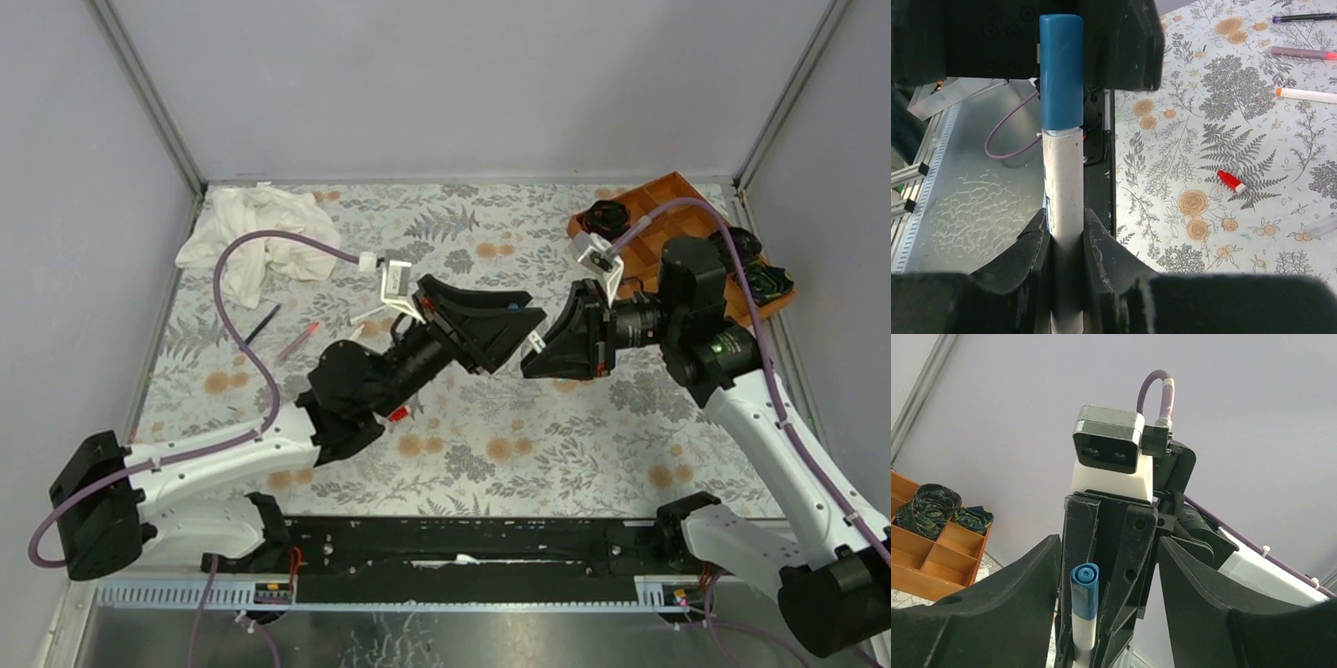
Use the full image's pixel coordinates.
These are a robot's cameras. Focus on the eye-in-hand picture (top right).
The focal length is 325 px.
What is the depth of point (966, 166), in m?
0.764
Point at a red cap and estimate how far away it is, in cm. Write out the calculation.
Position in the image: (1231, 181)
Edges: (1218, 170), (1242, 190)
Span in the image = √((1242 − 1218)² + (190 − 170)²) = 31 px
Physical span ≈ 4.0 cm
Depth = focal length × physical span / span in the image = 325 × 4.0 / 31 = 41.9 cm
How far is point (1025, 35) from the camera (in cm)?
13.9
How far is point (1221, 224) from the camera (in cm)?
41.6
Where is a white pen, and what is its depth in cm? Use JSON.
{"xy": [1067, 183], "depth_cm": 9.8}
